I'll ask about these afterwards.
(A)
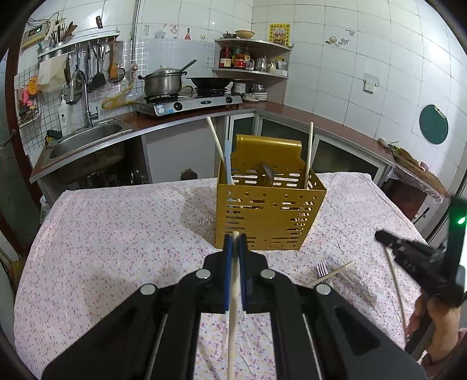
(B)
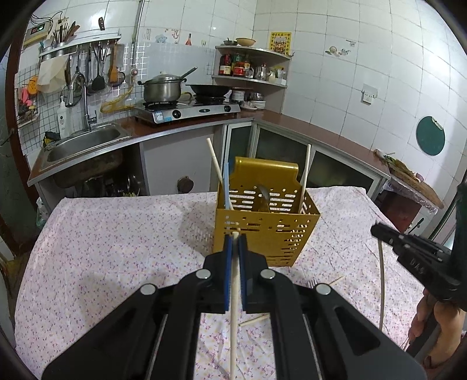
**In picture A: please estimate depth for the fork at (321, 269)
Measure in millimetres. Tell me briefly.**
266 mm from the camera.

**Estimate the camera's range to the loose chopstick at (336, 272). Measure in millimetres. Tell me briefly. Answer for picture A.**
Approximately 258 mm.

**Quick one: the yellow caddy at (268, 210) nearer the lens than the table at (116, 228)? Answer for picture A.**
Yes

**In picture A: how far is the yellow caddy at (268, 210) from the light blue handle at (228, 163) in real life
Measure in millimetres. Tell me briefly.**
~91 mm

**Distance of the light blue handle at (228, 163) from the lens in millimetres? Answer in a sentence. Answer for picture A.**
I'd say 268 mm.

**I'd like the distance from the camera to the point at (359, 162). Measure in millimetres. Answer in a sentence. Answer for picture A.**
That's 954 mm.

